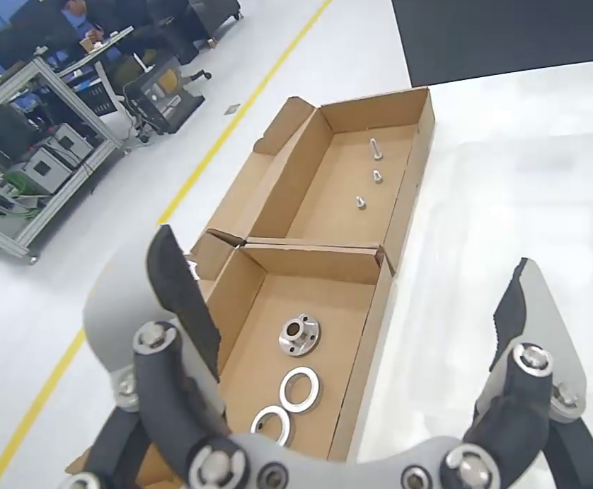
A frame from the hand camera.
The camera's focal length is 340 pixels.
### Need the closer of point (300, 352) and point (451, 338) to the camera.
Point (451, 338).

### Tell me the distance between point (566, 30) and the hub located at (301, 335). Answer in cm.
119.9 cm.

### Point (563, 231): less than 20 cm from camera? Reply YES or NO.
NO.

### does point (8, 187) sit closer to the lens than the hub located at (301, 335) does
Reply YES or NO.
NO.

